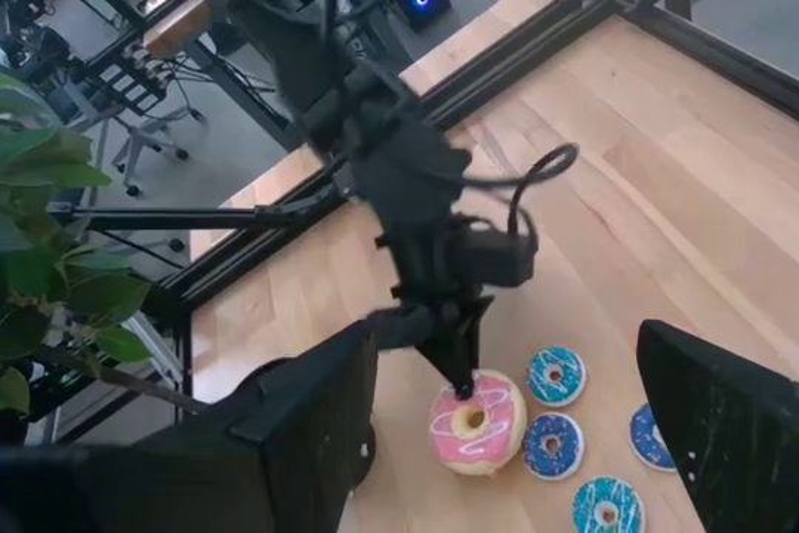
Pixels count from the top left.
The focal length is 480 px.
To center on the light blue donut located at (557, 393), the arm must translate right.
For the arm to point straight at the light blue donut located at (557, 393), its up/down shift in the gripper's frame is 17.6cm down.
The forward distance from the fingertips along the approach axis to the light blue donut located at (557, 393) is 23.0cm.
